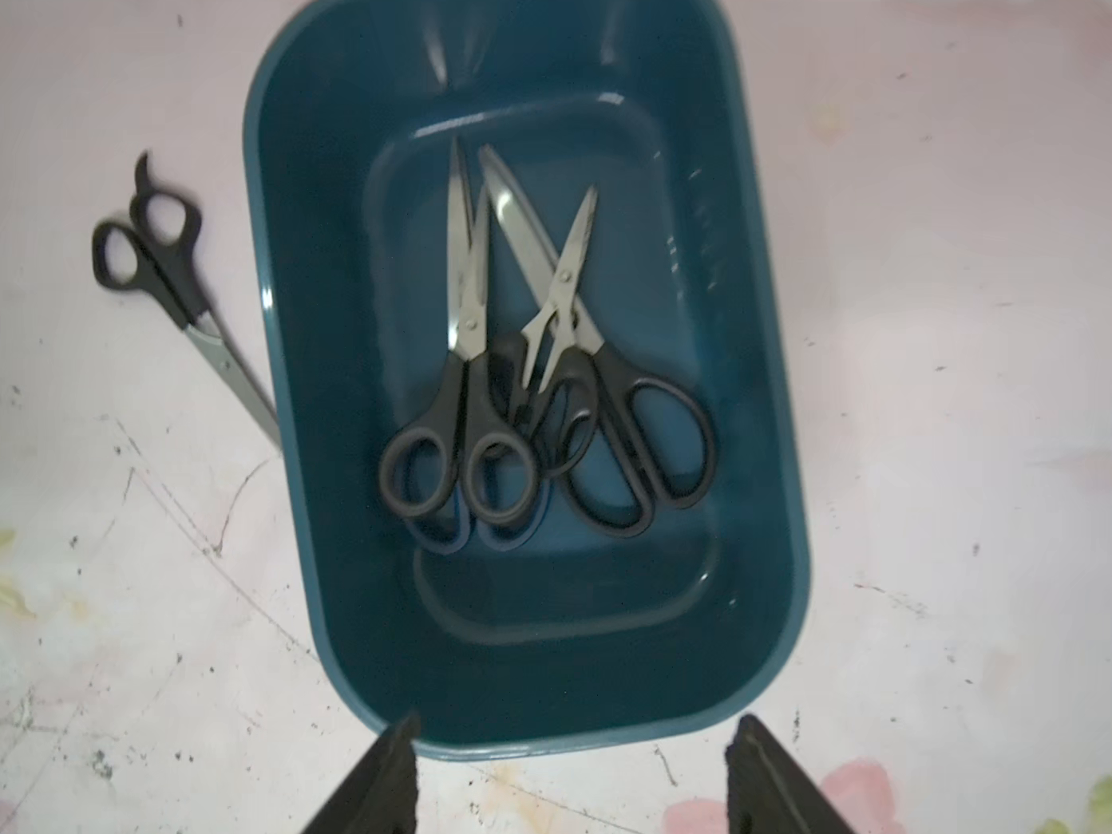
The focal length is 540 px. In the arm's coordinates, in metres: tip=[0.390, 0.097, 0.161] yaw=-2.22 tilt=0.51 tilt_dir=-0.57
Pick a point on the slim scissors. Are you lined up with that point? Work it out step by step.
Slim scissors: at (459, 426)
Where the gripper would land: (584, 586)
Error right in the image ≈ -0.050 m
Error up in the image ≈ 0.064 m
Image right, in the arm's axes = (cos(yaw), sin(yaw)) = (cos(-2.22), sin(-2.22)) = (-0.605, -0.797)
Image up, in the arm's axes = (-sin(yaw), cos(yaw)) = (0.797, -0.605)
Move = error right * image right + error up * image up = -0.050 * (-0.605, -0.797) + 0.064 * (0.797, -0.605) = (0.081, 0.001) m
Goal = tip + move = (0.390, 0.097) + (0.081, 0.001) = (0.471, 0.098) m
Length of the move = sqrt(0.081^2 + 0.001^2) = 0.081 m
Lined up (within 0.02 m)? 0.081 >= 0.02, so no
